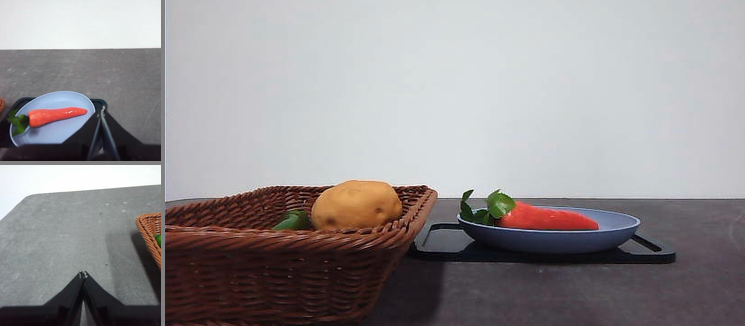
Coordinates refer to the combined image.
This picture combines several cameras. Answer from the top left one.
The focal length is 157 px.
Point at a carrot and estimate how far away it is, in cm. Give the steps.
Pixel: (56, 116)
Edge pixels: (29, 119), (87, 110)
Size in pixels = √((87 - 29)² + (119 - 110)²) = 59 px
True size ≈ 13.7 cm
Depth = focal length × true size / size in pixels = 157 × 13.7 / 59 = 36.5 cm
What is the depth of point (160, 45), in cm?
74.5
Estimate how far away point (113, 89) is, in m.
0.51
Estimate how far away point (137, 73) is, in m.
0.58
